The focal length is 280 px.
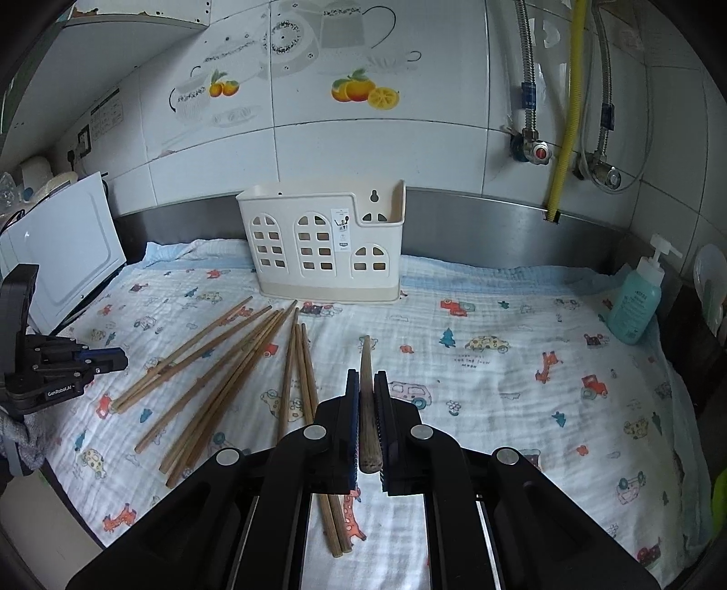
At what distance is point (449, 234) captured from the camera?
1.328 feet

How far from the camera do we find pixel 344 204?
0.883 ft

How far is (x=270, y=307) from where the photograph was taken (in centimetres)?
34.1

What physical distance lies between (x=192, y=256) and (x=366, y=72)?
447 mm

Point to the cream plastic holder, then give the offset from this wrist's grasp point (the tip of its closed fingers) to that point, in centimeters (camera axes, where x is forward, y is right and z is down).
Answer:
[318, 245], offset (17.6, -5.0, -10.7)

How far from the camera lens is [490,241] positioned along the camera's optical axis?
396mm

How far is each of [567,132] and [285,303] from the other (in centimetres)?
48.1

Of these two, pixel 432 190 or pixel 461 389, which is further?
pixel 432 190

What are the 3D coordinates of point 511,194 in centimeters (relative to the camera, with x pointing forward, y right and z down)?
(36.8, 23.4, -18.0)

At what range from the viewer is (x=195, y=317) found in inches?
13.10

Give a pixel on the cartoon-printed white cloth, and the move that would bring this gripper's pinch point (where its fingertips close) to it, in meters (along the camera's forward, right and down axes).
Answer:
[500,386], offset (0.110, 0.131, 0.038)

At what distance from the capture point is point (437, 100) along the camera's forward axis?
306 millimetres

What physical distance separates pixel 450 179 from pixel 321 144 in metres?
0.204

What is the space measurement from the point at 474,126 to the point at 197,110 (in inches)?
18.45

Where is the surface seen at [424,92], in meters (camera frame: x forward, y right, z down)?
(0.302, 0.087, -0.306)

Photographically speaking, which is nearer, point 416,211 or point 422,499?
point 422,499

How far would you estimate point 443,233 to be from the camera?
0.405m

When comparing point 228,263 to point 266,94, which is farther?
point 228,263

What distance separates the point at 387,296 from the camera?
0.345 m
